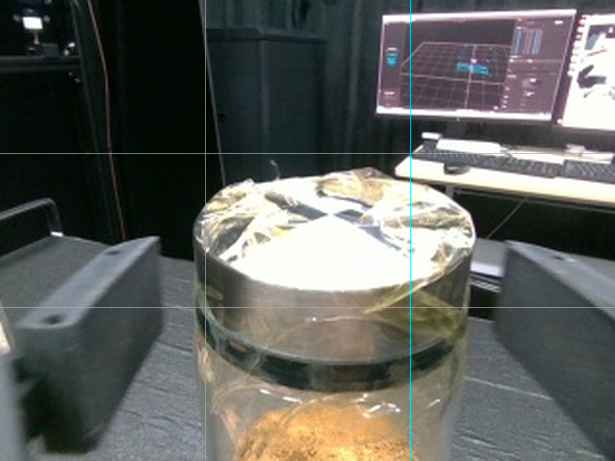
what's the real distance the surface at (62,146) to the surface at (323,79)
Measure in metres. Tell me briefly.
I get 1.23m.
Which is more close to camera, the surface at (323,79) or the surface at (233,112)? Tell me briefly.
Closer: the surface at (233,112)
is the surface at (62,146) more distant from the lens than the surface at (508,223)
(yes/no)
no
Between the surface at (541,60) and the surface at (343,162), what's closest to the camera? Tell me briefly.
The surface at (541,60) sits closer.
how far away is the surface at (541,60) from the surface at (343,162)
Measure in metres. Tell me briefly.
Best guess: 0.96m.
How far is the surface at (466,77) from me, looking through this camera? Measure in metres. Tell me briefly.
1.67m from the camera.
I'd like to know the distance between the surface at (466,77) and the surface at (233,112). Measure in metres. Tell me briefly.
It's about 0.93m.
